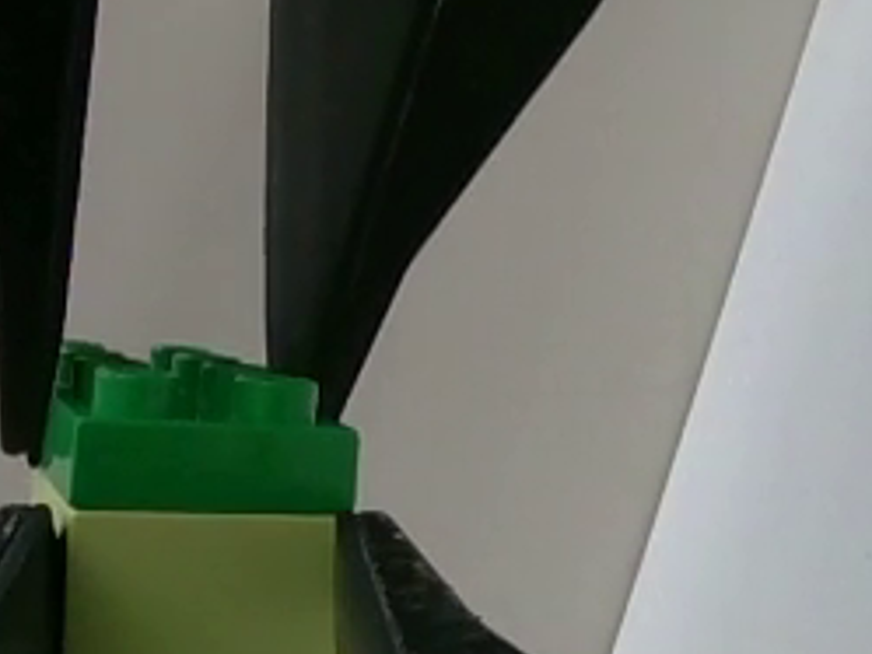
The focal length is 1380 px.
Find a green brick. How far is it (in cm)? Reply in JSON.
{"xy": [183, 431], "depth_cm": 14.9}
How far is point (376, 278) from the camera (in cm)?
16.3
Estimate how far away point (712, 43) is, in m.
0.719
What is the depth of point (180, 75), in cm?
64.5
